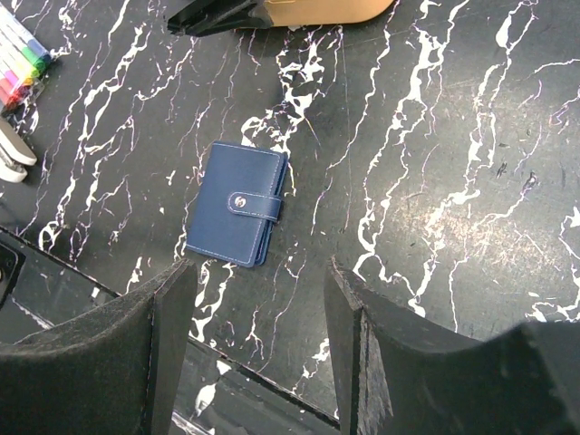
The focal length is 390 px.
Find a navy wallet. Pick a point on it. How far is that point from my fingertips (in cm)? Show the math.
Where the fingertips would meet: pixel (257, 268), depth ~ 14.9 cm
Navy wallet: pixel (238, 198), depth ~ 34.3 cm
Ahead = object depth - fingertip depth = 34.3 - 14.9 = 19.4 cm
Right of the fingertips ~ -2.6 cm
Down from the fingertips ~ -3.7 cm
Total distance = sqrt(ahead**2 + right**2 + down**2) = sqrt(19.4**2 + (-2.6)**2 + (-3.7)**2) = 19.9 cm
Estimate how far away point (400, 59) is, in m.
0.340
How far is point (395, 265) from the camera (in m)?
0.315
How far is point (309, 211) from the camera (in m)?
0.347
